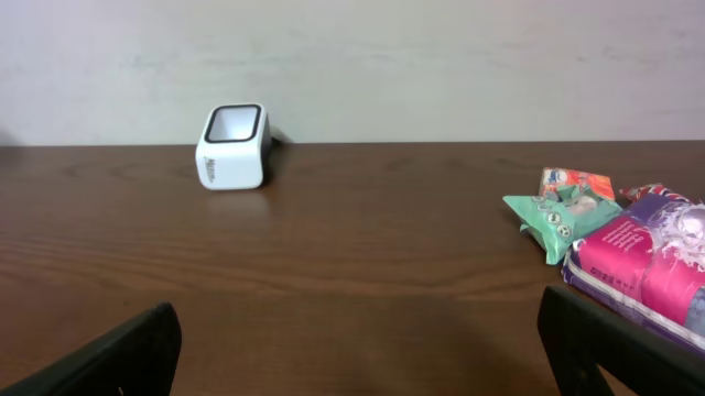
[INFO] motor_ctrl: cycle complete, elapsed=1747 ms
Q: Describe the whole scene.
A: A dark brown wood-grain table stands against a pale wall, with a small white device with a dark-rimmed square top near the back left. On the right are several colourful packets, including a teal one, an orange one and a larger pink and purple one. Two black gripper fingers reach in from the bottom corners.
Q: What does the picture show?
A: It shows a brown wooden surface with a small white device on the left and colourful packets on the right, seen between two black gripper fingers.
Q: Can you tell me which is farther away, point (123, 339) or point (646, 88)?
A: Point (646, 88) is further away.
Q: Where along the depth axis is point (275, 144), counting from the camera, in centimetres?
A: It's 61.9 cm away.
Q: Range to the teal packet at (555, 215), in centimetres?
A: Estimated at 34.4 cm.
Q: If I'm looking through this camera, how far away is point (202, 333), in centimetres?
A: It's roughly 29.0 cm from the lens.
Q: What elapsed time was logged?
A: 1747 ms
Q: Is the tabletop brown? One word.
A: Yes
